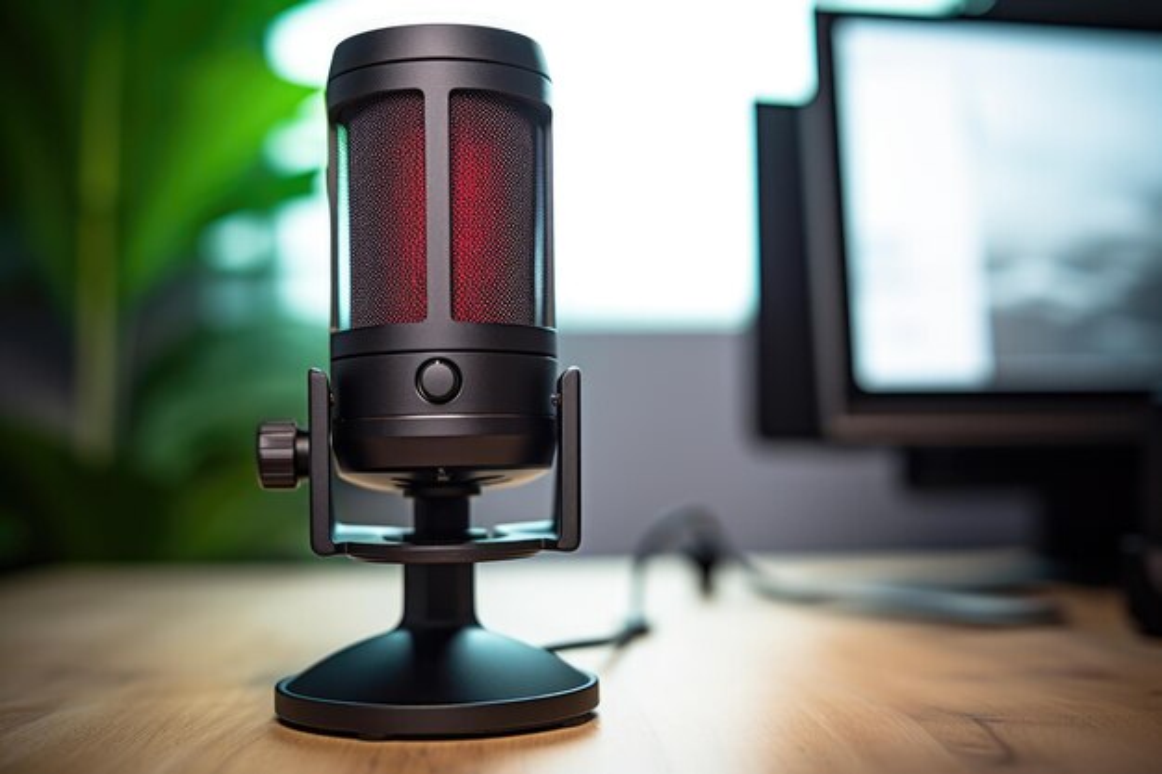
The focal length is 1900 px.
Operator: What's the distance from my viewpoint to the microphone? Give it in millimeters. Tell me briefly.
Robot: 565 millimeters, roughly.
Operator: Please give distance of the perforated metal mesh at pixel (387, 210) from the microphone at pixel (435, 375). Give it in millimeters. Tell me briefly.
Robot: Roughly 55 millimeters in a straight line.
Operator: Does the microphone mesh grille at pixel (496, 210) fit in 13 millimeters of space side to side? Yes or no?
Robot: no
Operator: 60 millimeters wide hole, the perforated metal mesh at pixel (387, 210) pass or not
Yes or no?
Robot: yes
Operator: Estimate the distance between the camera and the microphone mesh grille at pixel (496, 210). Give it in millimeters. Tell me briefly.
Robot: 581 millimeters or so.
Operator: Find the distance between the circular stand base at pixel (435, 685) and the microphone mesh grille at pixel (496, 210). Give it in millimeters. Tell me briefly.
Robot: Roughly 145 millimeters in a straight line.
Operator: Which is larger when measured along its greatest length, the microphone mesh grille at pixel (496, 210) or the microphone? Tell me briefly.
Robot: Larger one: the microphone.
